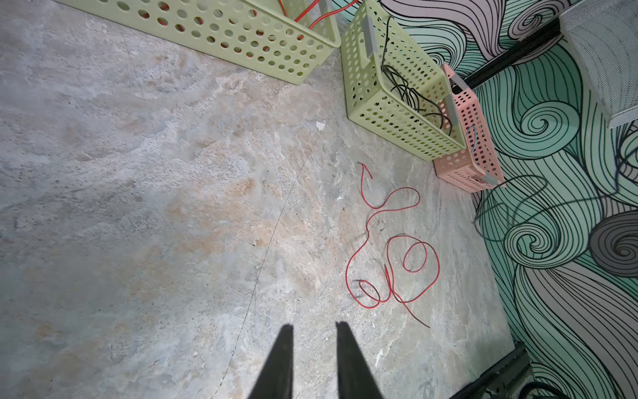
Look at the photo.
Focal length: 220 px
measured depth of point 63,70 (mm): 184
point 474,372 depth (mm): 412
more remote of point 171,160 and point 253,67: point 253,67
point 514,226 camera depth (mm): 629
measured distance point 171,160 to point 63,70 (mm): 99
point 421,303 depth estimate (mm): 377
